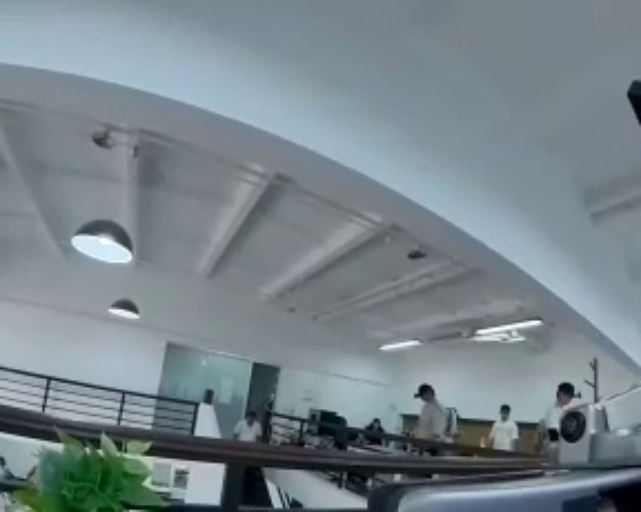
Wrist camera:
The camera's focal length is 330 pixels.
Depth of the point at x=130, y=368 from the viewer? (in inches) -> 216.7 in.
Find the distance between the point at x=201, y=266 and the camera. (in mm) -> 6384 mm.
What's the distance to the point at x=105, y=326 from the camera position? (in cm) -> 556.8 cm.
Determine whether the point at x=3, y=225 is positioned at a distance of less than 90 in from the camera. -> No.
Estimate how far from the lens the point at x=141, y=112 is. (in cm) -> 126.0 cm.
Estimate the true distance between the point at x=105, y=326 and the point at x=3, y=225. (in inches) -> 104.8 in.
